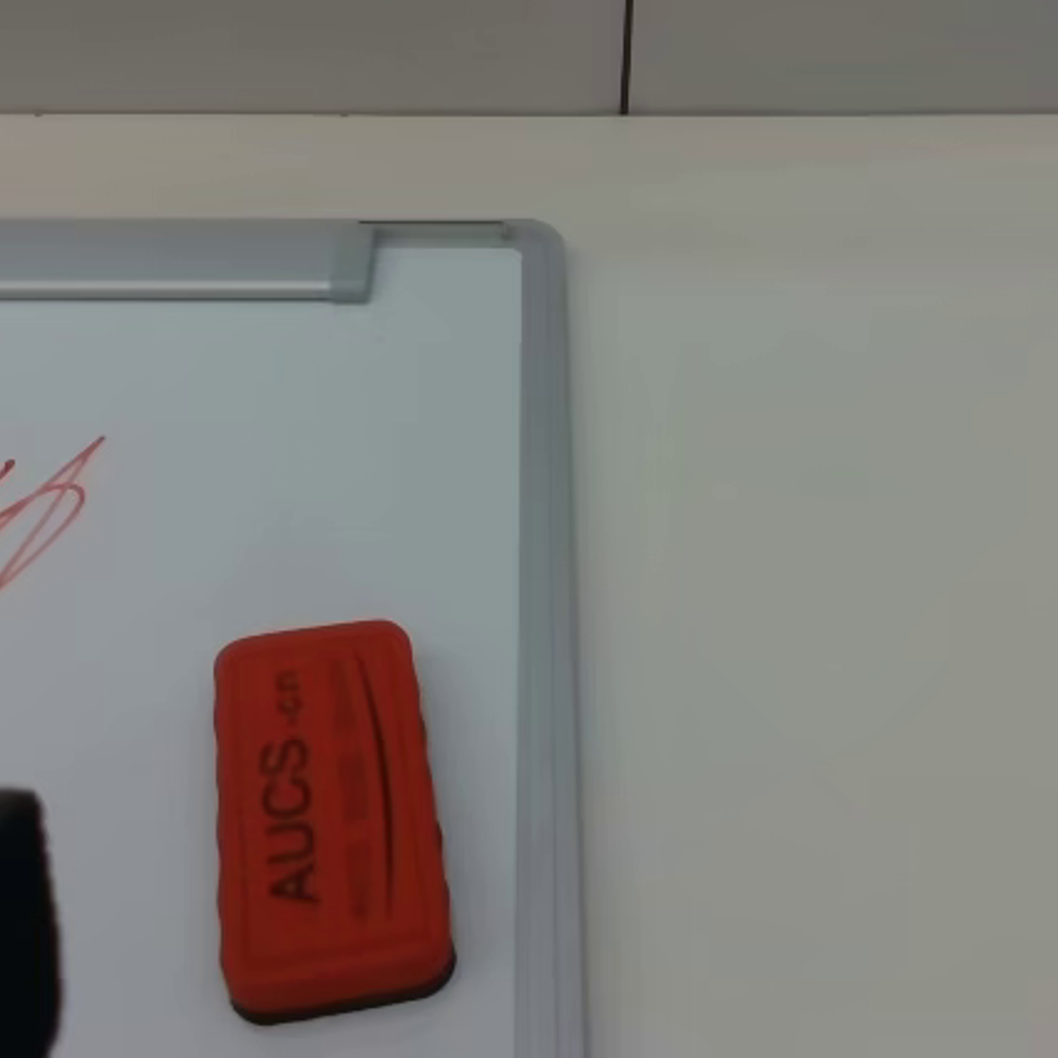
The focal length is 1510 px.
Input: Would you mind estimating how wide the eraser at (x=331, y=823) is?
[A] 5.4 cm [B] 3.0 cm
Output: [A]
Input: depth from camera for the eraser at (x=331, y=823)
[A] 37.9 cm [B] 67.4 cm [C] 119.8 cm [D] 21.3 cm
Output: [A]
